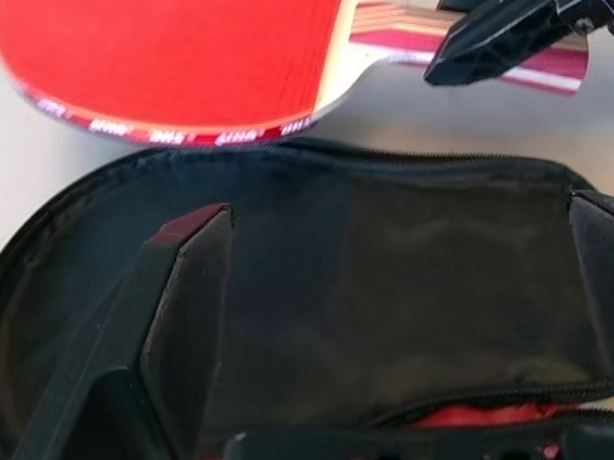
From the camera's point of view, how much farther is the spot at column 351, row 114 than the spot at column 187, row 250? 210 mm.
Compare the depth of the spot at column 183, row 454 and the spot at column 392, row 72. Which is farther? The spot at column 392, row 72.
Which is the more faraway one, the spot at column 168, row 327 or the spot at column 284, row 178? The spot at column 284, row 178.
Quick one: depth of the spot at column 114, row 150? 322 mm.
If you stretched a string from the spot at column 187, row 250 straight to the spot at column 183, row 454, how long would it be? 32 mm.
